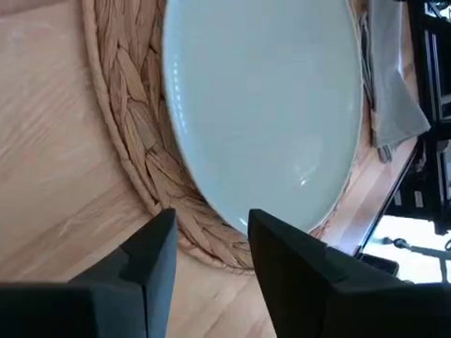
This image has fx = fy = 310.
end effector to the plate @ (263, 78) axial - 17 centimetres
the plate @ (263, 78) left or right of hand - right
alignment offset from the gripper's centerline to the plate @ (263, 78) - 5 centimetres to the right; 4 centimetres up
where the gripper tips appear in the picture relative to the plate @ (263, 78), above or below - below
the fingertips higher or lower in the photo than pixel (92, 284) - higher
